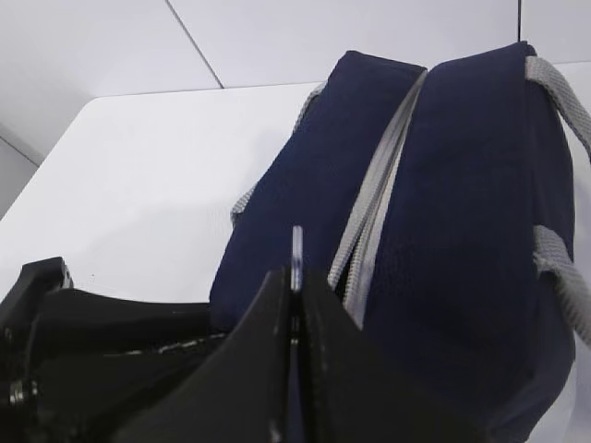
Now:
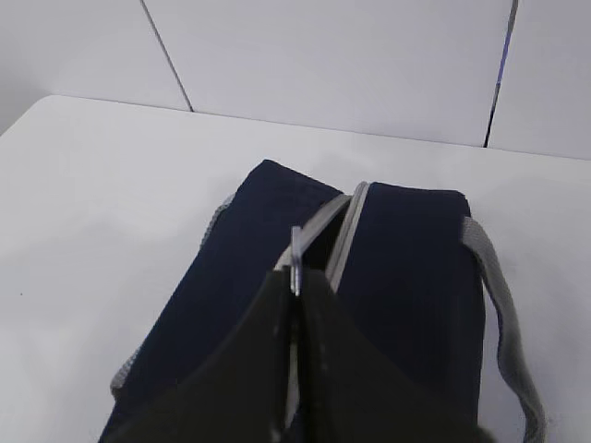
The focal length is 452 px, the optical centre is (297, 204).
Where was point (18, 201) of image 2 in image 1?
[80, 196]
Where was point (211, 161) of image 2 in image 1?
[246, 131]
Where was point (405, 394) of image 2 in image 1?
on the gripper
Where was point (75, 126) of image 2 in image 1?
[120, 122]
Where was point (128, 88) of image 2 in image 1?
[161, 77]
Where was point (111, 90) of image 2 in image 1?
[146, 83]
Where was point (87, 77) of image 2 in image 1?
[123, 74]
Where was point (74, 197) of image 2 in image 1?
[127, 185]
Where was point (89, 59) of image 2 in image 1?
[122, 55]
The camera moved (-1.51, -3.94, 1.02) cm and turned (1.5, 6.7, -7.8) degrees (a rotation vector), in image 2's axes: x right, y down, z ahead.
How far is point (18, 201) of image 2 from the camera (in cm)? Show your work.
Match in image 1: (80, 196)
Lens distortion: small
Corrected for the turn = (80, 196) rotated by (-1.5, -6.7, 7.8) degrees = (14, 173)
Parallax in y = 173 - 201 = -28 px
Pixels from centre = 173 - 204 = -31 px
Depth = (focal length * move down - pixels from centre * move ahead) / parallax = (452 * (-3.94) - (-31) * 1.02) / (-28) = (-1780.88 - (-31.62)) / (-28) = -1749.26 / (-28) = 62.5 cm
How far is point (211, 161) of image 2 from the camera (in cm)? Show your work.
Match in image 1: (246, 131)
Lens distortion: small
Corrected for the turn = (246, 131) rotated by (-1.5, -6.7, 7.8) degrees = (202, 132)
Parallax in y = 132 - 161 = -29 px
Pixels from centre = 132 - 204 = -72 px
Depth = (focal length * move down - pixels from centre * move ahead) / parallax = (452 * (-3.94) - (-72) * 1.02) / (-29) = (-1780.88 - (-73.44)) / (-29) = -1707.44 / (-29) = 58.9 cm
